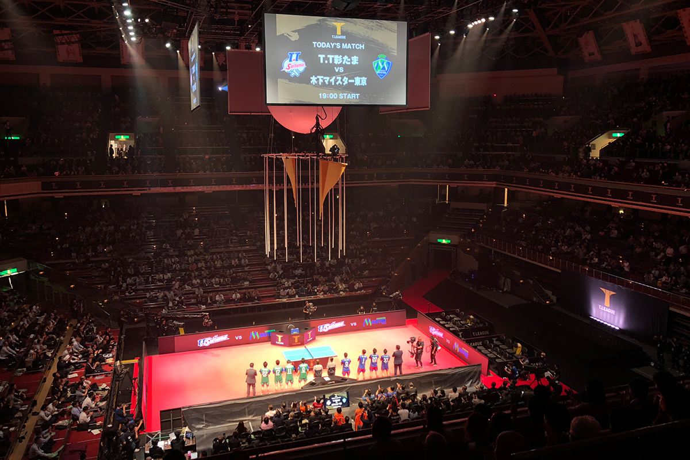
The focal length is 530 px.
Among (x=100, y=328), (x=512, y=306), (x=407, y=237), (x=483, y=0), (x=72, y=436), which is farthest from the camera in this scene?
(x=407, y=237)

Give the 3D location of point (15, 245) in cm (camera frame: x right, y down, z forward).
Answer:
(-1616, 75, 2606)

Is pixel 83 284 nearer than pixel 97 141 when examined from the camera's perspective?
Yes

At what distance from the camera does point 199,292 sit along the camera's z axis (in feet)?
83.2

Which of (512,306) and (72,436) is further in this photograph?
(512,306)

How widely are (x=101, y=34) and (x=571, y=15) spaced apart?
2552 centimetres

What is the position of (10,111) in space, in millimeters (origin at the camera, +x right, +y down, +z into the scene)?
(-18831, -6655, 29906)

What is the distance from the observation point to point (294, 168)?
47.6ft

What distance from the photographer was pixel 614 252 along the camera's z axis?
2338 cm

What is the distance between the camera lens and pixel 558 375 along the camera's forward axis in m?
17.3

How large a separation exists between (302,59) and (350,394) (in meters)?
10.5

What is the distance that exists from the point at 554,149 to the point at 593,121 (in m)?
2.54

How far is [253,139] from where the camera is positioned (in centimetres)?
3356

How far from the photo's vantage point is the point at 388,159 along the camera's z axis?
1398 inches

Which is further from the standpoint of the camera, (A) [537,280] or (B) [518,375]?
(A) [537,280]

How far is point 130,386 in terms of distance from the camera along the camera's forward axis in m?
17.4

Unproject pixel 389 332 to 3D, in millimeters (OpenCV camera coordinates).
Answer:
(2068, 4736, 24641)

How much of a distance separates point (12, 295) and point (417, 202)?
81.1 feet

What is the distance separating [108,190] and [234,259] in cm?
782

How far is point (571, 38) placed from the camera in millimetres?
32125

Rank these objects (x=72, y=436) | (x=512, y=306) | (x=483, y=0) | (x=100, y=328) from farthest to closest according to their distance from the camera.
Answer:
(x=512, y=306) → (x=100, y=328) → (x=483, y=0) → (x=72, y=436)

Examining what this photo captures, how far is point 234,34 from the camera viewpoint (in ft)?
64.0

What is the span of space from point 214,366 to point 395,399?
854 centimetres
